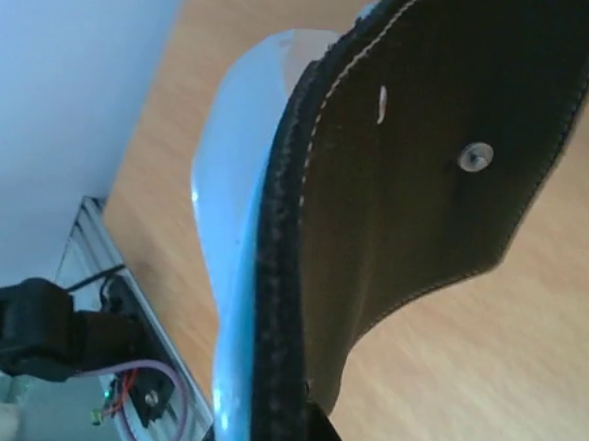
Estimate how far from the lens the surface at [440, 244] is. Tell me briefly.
Its depth is about 16.5 cm.
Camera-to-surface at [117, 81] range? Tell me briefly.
I'd say 72.8 cm.
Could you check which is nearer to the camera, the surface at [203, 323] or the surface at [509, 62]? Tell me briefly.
Pretty sure it's the surface at [509, 62].
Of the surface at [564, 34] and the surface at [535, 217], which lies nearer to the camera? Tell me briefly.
The surface at [564, 34], it seems.
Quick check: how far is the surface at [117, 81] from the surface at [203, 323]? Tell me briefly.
Looks like 42.6 cm.
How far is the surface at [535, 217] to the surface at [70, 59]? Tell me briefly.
I'd say 63.3 cm.
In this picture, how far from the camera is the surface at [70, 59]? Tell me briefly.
Estimated at 68.3 cm.
